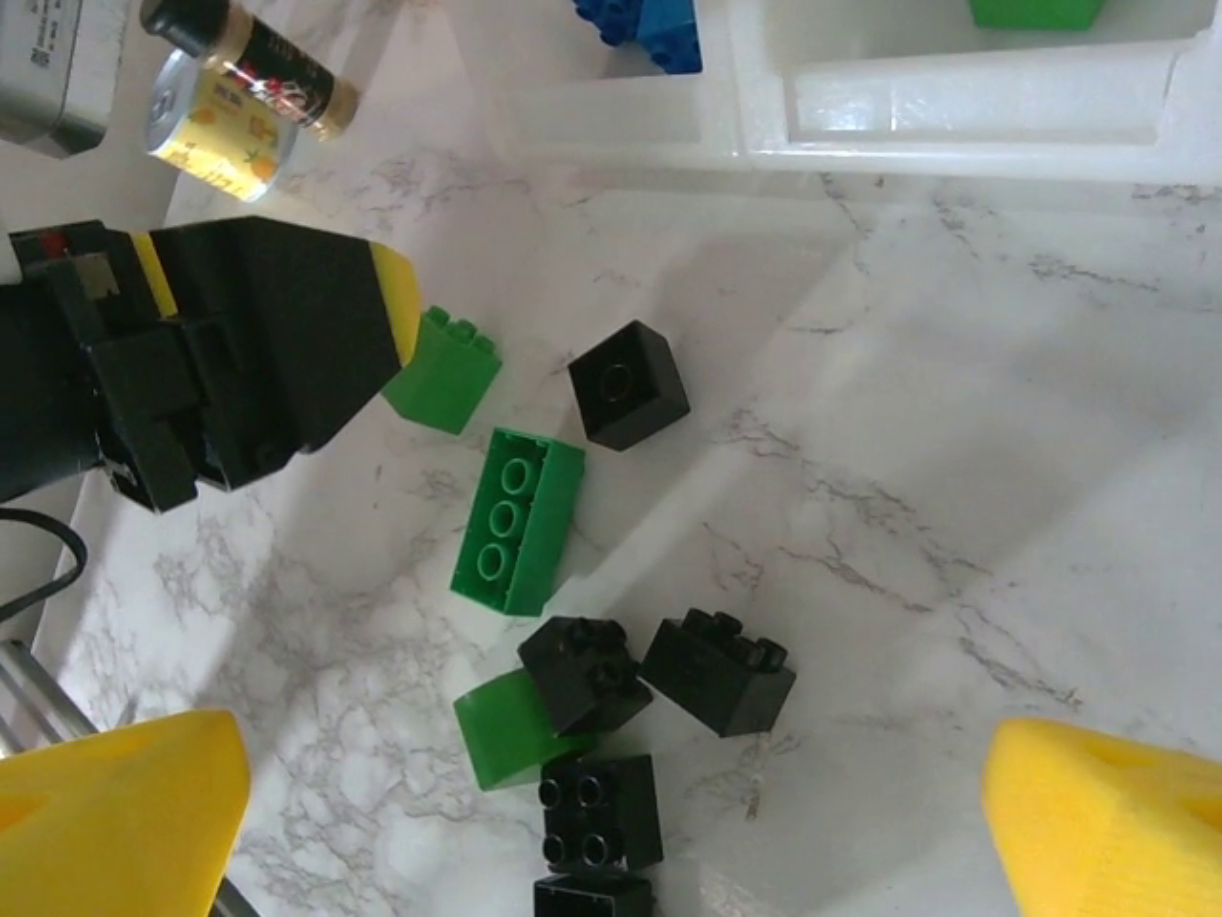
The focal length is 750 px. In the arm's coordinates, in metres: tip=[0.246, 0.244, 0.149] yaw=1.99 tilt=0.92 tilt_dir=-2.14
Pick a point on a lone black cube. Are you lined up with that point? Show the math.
Lone black cube: at (629, 383)
Going straight down, the gripper lands at: (919, 724)
Offset right in the image ≈ -0.074 m
Offset up in the image ≈ 0.107 m
Image right, in the arm's axes = (cos(yaw), sin(yaw)) = (cos(1.99), sin(1.99)) = (-0.407, 0.913)
Image up, in the arm's axes = (-sin(yaw), cos(yaw)) = (-0.913, -0.407)
Move = offset right × image right + offset up × image up = -0.074 × (-0.407, 0.913) + 0.107 × (-0.913, -0.407) = (-0.068, -0.111) m
Goal = tip + move = (0.246, 0.244) + (-0.068, -0.111) = (0.178, 0.133) m
Distance to move = √((-0.068)² + (-0.111)²) = 0.130 m
Lined up (within 0.02 m)? 0.130 ≥ 0.02, so no
